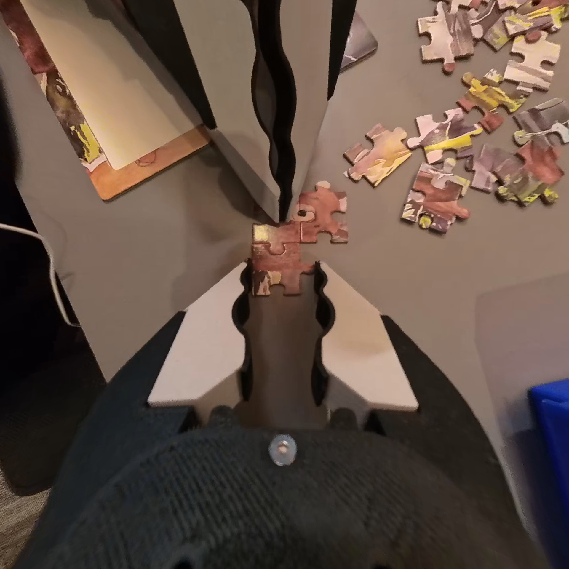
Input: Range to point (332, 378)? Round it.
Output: 0.07 m
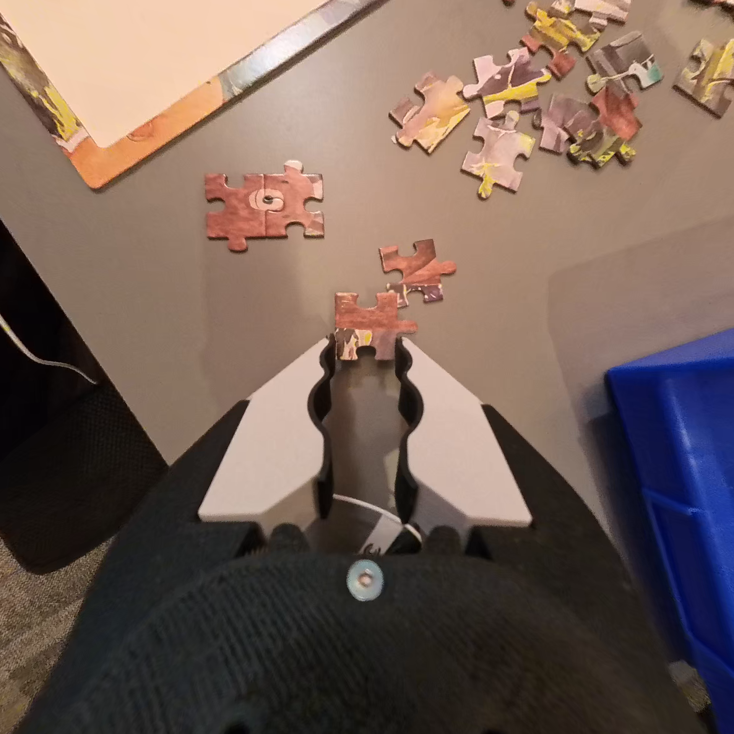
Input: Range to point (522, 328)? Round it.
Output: 0.18 m
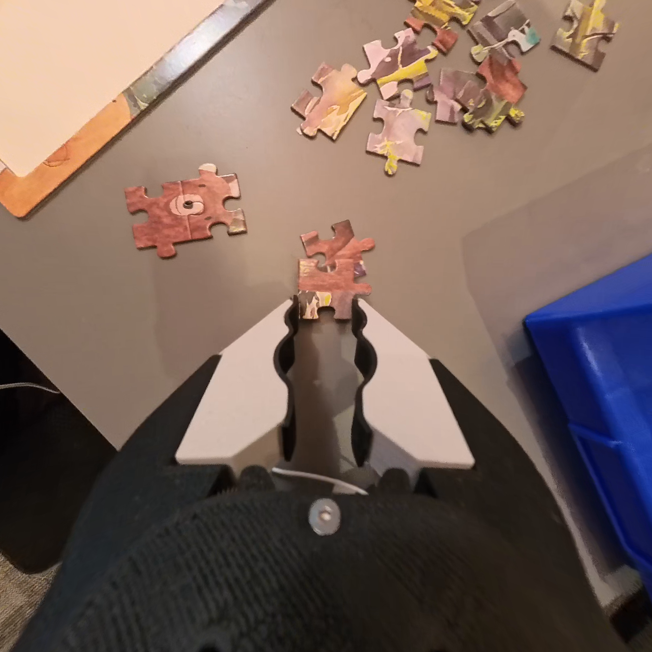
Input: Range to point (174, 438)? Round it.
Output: 0.07 m
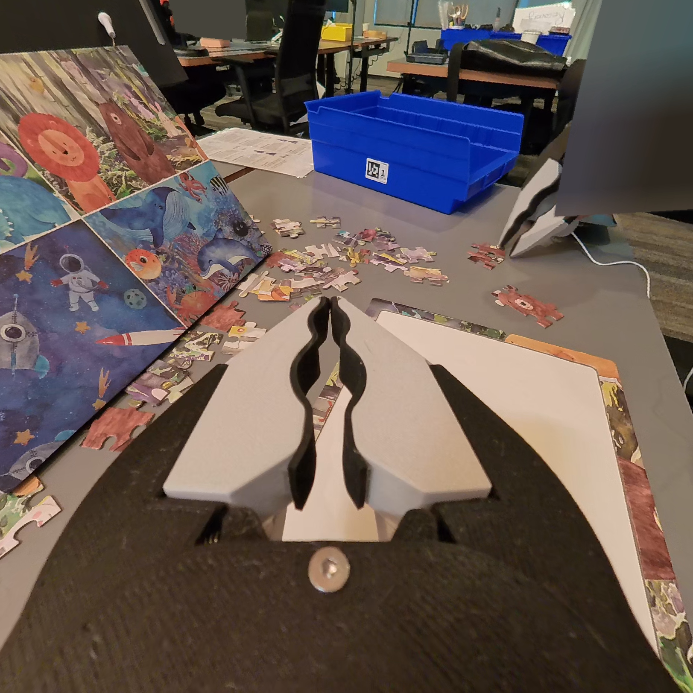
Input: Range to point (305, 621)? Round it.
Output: 0.05 m
